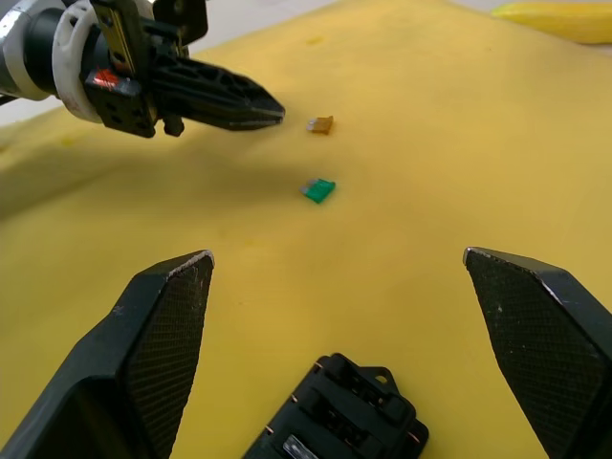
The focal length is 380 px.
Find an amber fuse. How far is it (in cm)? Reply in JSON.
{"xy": [322, 124], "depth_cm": 28.8}
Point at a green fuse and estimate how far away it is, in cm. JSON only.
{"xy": [318, 190], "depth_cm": 24.2}
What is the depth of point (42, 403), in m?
0.05
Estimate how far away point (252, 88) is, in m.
0.22
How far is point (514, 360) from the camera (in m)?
0.08
